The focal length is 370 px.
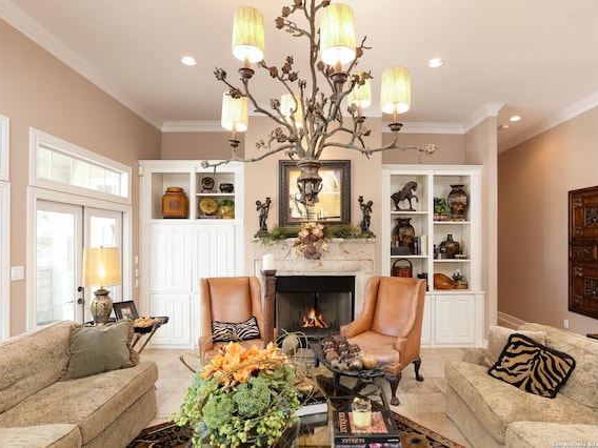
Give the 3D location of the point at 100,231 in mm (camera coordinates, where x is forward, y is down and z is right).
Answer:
(4062, 86, -2174)

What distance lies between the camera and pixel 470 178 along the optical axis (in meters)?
4.86

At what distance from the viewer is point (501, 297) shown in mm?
6268

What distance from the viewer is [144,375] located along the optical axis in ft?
8.79

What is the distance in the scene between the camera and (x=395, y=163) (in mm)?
5448

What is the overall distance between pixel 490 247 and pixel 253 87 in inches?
138

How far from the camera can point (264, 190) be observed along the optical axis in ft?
15.3

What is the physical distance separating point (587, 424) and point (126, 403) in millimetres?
2708

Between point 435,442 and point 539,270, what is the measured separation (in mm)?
3815

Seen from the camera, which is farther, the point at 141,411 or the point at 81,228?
the point at 81,228

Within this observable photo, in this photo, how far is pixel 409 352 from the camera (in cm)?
335

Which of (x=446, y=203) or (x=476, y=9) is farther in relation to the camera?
(x=446, y=203)

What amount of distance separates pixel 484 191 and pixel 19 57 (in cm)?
500

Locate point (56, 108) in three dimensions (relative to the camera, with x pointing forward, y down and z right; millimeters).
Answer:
(3242, -1007, -2117)

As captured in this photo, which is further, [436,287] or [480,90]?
[436,287]

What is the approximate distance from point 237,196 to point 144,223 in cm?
125

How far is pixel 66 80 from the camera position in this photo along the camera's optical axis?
11.1 ft

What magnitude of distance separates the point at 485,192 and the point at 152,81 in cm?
422

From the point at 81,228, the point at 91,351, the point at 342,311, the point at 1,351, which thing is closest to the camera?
the point at 1,351

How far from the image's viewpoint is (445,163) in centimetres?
534

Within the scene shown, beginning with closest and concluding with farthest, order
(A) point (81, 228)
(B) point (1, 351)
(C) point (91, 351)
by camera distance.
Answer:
(B) point (1, 351)
(C) point (91, 351)
(A) point (81, 228)

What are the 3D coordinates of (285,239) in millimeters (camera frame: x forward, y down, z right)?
(4442, 185, -157)

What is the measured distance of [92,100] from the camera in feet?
12.3
